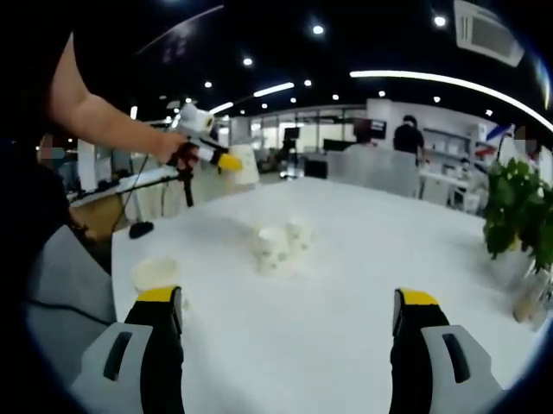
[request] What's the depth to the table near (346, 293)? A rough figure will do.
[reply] 28 centimeters.
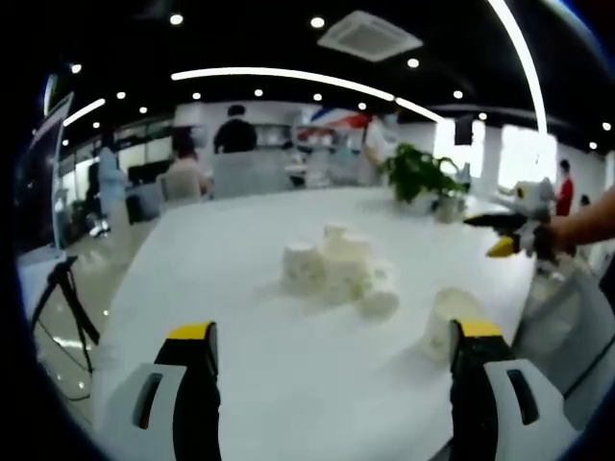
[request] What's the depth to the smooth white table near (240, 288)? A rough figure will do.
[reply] 34 centimeters.
